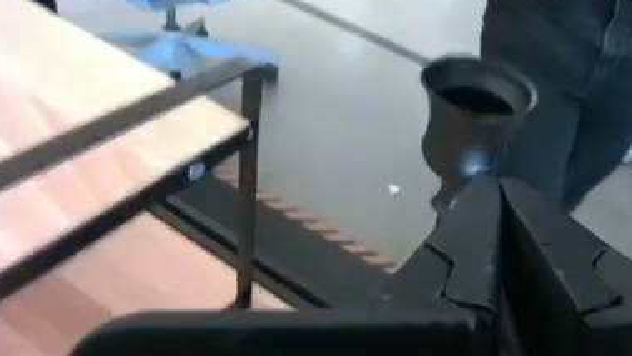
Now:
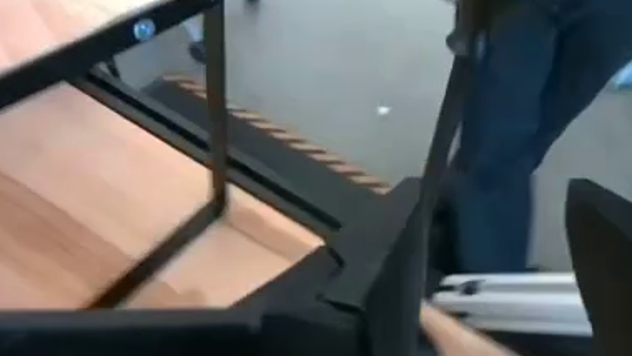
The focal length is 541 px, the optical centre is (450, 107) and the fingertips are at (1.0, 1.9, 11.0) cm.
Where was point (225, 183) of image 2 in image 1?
[250, 283]
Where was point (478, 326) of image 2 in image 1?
out of view
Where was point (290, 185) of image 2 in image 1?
[305, 282]
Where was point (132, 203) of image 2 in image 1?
[166, 302]
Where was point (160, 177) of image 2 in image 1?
[195, 280]
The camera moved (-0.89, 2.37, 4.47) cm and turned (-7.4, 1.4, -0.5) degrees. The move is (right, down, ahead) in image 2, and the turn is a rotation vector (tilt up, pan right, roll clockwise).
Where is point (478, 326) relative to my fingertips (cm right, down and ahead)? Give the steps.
In image 1: out of view, so can't triangulate
Estimated depth ≈ 27.3 cm
Right of the camera = (x − centre x) × depth / focal length = (478 − 450) × 27.3 / 541 = 1.4 cm
Down from the camera = (y − centre y) × depth / focal length = (326 − 107) × 27.3 / 541 = 11.1 cm
Offset = (right, down, depth) − fingertips = (1.4, 11.1, 27.3) − (1.0, 1.9, 11.0) = (0.4, 9.2, 16.3) cm
Is that point where the fingertips would close? no
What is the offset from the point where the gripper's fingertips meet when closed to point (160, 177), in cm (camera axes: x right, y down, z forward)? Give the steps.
In image 1: (195, 280)
Lens distortion: small
Corrected for the turn = (195, 280) rotated by (7.4, -1.4, 0.5) degrees = (186, 205)
Shift in y = 205 − 177 = 28 px
Pixels from centre = 205 − 107 = 98 px
Depth = (focal length × move down − pixels from centre × move ahead) / shift = (541 × 2.37 − 98 × 4.47) / 28 = (1282.17 − 438.06) / 28 = 844.11 / 28 = 30.1 cm
Right of the camera ≈ -16.3 cm
Down from the camera ≈ 3.9 cm
Offset = (right, down, depth) − fingertips = (-16.3, 3.9, 30.1) − (1.0, 1.9, 11.0) = (-17.3, 2.0, 19.1) cm
Is that point where the fingertips would close? no
